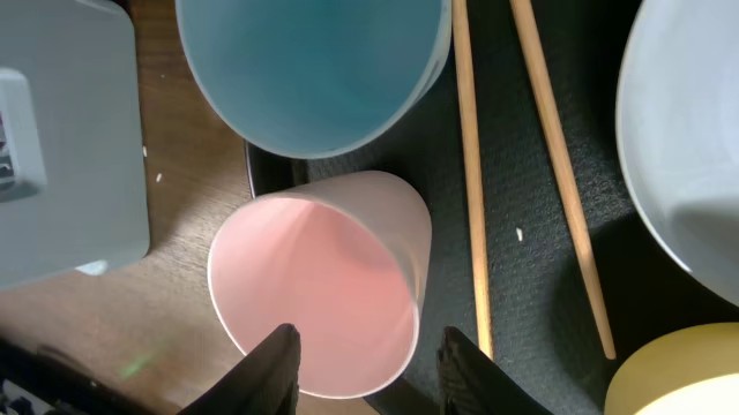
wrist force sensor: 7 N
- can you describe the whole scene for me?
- a pink cup lies tipped near the gripper's dark fingers, with a blue cup just above it and two wooden sticks to the right on a dark surface. there's a white rounded dish at the right edge and something yellow in the lower right corner. on the left, a grey plastic object sits on a brown wood-look surface.
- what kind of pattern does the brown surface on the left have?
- a wood grain look
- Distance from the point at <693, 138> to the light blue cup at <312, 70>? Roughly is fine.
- 15 centimeters
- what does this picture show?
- a close view of a gripper near a pink cup, with a blue cup, two thin wooden sticks and other tableware around it.
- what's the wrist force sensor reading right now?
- 7 N
